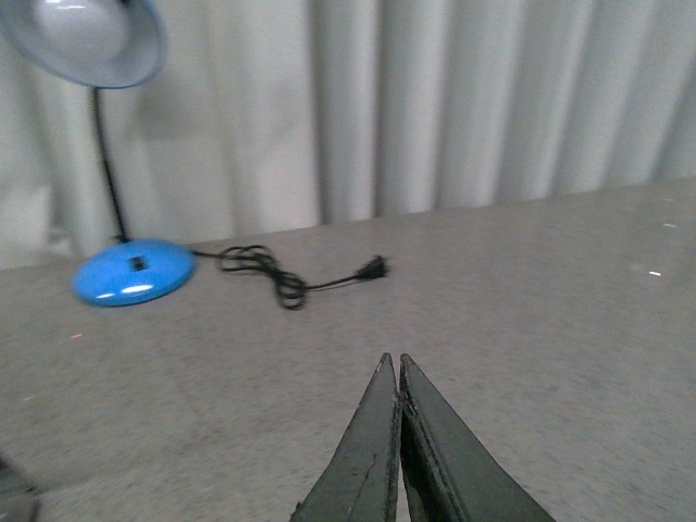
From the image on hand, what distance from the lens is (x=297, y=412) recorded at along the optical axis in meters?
0.382

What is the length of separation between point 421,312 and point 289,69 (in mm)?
379

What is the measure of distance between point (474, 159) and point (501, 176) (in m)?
0.083

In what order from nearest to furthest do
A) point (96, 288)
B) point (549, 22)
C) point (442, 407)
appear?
point (442, 407) < point (96, 288) < point (549, 22)

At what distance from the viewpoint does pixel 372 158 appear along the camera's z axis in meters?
0.714

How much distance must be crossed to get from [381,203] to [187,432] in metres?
0.529

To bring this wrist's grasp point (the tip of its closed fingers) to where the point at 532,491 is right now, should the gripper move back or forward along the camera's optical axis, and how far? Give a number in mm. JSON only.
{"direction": "forward", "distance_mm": 211}

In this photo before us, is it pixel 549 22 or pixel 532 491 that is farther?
pixel 549 22

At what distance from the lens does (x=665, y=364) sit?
1.440 ft

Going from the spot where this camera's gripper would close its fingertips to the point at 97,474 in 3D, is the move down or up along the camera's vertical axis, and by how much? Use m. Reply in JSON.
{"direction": "down", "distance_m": 0.134}

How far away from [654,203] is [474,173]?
1.415ft

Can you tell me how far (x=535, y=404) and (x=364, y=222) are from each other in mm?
474

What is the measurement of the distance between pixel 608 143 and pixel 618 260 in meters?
0.338

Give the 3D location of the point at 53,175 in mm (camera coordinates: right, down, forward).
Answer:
(-360, -111, 525)

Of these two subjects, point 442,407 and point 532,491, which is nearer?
point 442,407

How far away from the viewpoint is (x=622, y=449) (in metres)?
0.345

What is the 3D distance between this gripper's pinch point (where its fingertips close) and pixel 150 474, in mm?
303

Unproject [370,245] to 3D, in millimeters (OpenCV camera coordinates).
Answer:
(35, -34, 703)

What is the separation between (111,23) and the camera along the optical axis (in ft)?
1.268

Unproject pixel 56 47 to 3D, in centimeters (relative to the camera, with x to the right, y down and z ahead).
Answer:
(-25.3, -19.0, 37.2)

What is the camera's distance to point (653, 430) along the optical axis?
363mm

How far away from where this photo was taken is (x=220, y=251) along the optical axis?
0.666 metres

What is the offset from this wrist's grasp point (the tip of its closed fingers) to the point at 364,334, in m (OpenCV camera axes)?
(0.011, 0.054, 0.387)

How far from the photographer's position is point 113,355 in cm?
44.5

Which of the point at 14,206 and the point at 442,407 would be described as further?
the point at 14,206

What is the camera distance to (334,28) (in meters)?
0.615

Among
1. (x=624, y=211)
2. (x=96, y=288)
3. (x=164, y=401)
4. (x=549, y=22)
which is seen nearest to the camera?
(x=164, y=401)
